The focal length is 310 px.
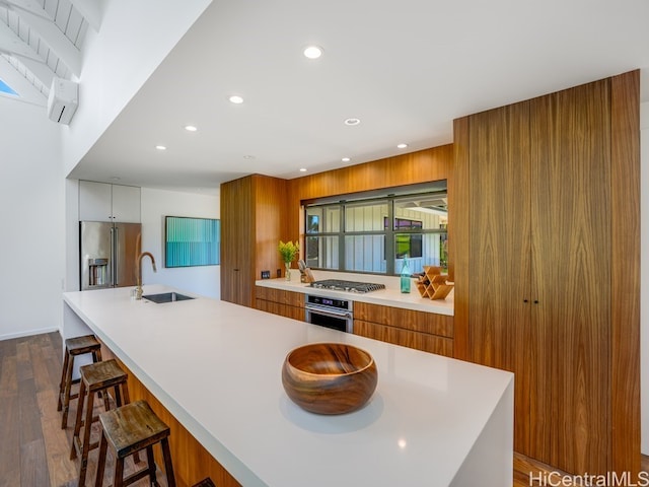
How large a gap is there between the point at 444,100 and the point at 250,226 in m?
2.79

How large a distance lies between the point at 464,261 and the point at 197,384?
1.90 m

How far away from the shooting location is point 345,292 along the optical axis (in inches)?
118

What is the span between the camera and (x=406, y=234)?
3.37 meters

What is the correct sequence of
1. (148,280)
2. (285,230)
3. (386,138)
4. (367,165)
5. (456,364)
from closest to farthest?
(456,364)
(386,138)
(367,165)
(285,230)
(148,280)

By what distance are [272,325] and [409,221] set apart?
2068 millimetres

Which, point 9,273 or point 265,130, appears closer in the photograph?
point 265,130

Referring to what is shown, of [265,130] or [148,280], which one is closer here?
[265,130]

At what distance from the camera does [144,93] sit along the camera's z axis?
184 centimetres

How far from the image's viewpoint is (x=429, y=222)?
10.8 feet

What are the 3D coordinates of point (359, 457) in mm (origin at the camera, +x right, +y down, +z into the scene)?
(84, 514, 741)

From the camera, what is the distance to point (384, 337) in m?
2.71

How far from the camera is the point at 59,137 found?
4715mm

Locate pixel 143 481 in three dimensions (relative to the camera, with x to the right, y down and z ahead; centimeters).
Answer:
(-106, 140, 181)

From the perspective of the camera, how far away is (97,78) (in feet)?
8.72

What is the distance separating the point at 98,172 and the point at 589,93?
16.1 ft

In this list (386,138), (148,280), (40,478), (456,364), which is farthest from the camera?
(148,280)

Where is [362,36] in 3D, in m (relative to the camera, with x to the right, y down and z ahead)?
(0.17, -0.90, 1.34)

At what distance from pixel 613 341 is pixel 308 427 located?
5.92ft

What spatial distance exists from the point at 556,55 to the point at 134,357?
246 cm

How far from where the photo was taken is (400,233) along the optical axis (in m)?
3.41

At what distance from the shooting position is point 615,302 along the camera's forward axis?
1672mm

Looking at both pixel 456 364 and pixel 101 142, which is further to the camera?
pixel 101 142
